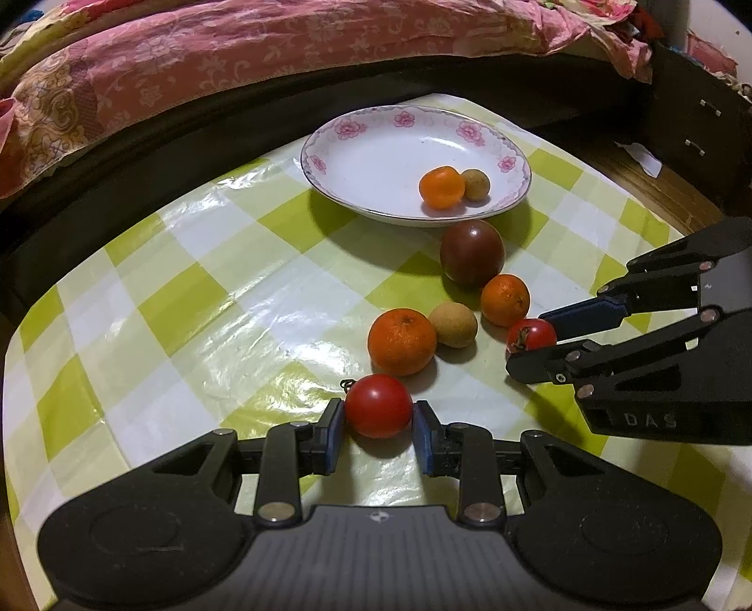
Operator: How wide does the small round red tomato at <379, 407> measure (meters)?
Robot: Approximately 0.029 meters.
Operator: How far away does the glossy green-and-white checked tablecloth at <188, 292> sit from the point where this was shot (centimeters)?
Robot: Depth: 20.4 centimeters.
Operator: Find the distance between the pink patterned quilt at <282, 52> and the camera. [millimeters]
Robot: Roughly 241 millimeters.
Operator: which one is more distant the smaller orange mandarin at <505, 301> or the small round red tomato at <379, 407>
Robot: The smaller orange mandarin, I'd say.
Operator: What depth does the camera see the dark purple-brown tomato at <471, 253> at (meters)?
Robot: That's 0.189 meters.
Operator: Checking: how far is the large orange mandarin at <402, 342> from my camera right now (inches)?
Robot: 6.3 inches or so.
